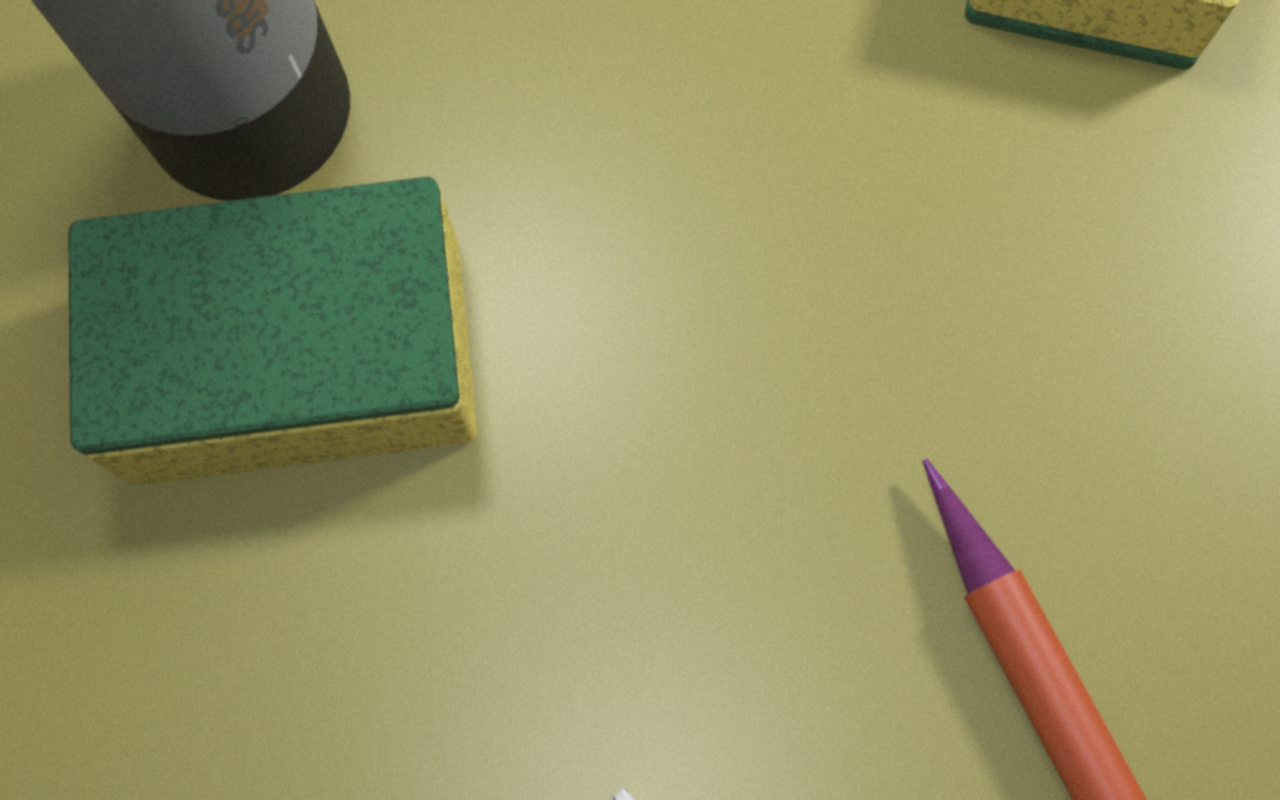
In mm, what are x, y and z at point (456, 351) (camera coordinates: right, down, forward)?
(-46, -12, 340)

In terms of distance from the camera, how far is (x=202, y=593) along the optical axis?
0.35 m

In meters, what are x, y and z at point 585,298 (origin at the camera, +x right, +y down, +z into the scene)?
(-0.015, -0.028, 0.377)

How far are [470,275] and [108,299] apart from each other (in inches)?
3.73

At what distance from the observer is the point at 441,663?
349 millimetres

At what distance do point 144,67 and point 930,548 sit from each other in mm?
226

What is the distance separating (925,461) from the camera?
1.159ft

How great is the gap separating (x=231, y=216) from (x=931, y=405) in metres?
0.19

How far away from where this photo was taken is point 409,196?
13.53 inches

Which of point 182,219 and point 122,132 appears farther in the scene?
point 122,132

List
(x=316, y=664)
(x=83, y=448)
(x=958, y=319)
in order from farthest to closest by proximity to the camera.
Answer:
(x=958, y=319), (x=316, y=664), (x=83, y=448)

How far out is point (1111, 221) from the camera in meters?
0.38

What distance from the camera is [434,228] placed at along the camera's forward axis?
0.34 m

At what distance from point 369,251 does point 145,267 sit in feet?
0.18

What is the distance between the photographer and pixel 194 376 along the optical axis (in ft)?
1.08

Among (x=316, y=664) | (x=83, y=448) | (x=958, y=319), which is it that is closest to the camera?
(x=83, y=448)

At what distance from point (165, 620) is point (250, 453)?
1.97 inches

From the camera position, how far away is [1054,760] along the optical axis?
331 mm

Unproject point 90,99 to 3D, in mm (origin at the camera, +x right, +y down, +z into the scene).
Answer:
(-160, -87, 398)

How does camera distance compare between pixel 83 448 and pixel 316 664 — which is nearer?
pixel 83 448

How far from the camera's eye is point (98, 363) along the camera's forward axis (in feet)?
1.09

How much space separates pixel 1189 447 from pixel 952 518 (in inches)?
2.78

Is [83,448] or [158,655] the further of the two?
[158,655]
